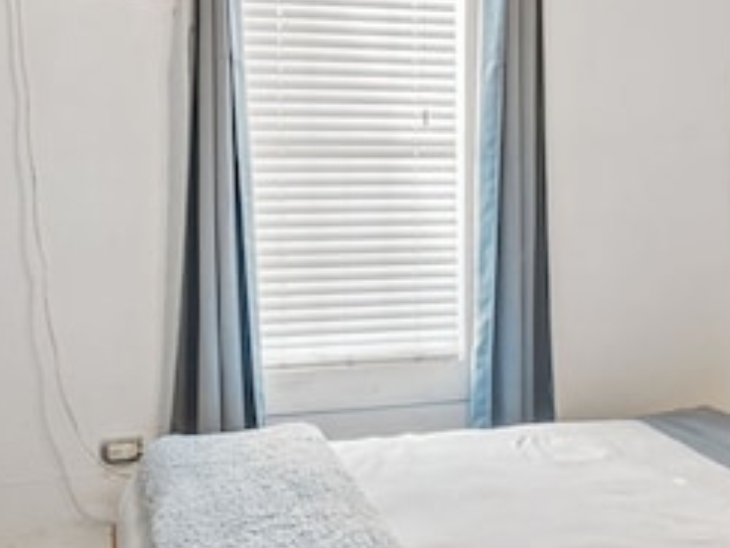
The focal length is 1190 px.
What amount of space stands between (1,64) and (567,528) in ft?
7.53

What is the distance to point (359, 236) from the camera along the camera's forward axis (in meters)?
4.06

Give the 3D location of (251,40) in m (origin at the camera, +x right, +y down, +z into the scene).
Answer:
(-0.35, -0.73, 3.95)

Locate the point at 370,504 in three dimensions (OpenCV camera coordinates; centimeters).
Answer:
(1, 52, 263)

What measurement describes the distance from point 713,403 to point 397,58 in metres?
1.68

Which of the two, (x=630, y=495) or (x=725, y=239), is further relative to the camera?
(x=725, y=239)

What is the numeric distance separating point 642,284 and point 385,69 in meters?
1.17

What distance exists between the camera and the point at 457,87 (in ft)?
13.5

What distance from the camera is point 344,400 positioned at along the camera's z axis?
4.02m

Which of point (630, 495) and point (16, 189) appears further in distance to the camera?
point (16, 189)

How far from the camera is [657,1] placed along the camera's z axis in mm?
4231

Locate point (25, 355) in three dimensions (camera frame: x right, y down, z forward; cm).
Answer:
(-105, 26, 381)

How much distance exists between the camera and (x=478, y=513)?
2.64 meters

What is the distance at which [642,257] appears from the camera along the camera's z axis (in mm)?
4230

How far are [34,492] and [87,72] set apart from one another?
131 cm

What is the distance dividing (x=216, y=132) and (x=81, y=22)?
0.53 meters

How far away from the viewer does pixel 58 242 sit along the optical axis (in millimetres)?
3819

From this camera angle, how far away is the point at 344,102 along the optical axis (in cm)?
404

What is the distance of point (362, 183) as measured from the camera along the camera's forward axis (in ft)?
13.3

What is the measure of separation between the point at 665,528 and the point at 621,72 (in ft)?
6.98
